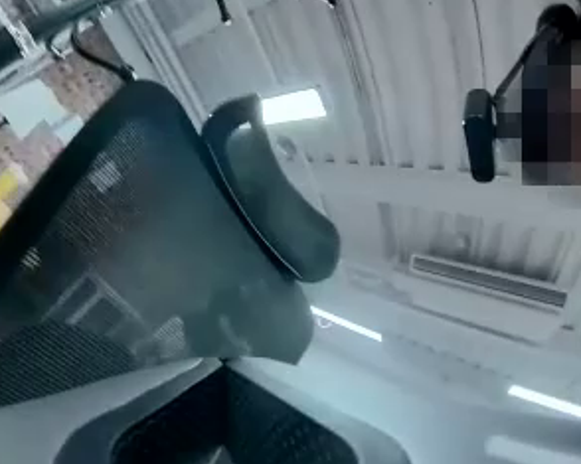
- What's the camera depth reading for the point at (222, 28)? (in m)
- ~1.83 m
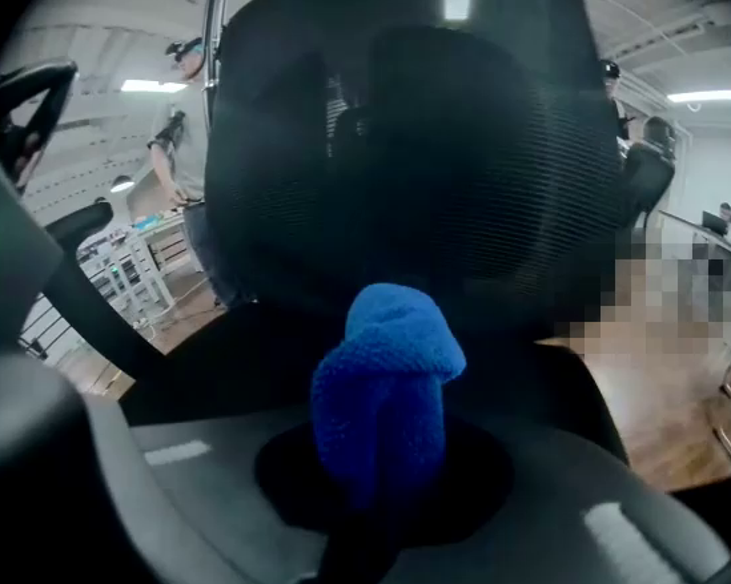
- What's the camera depth reading for the point at (244, 212)? (in m)
- ~0.22 m
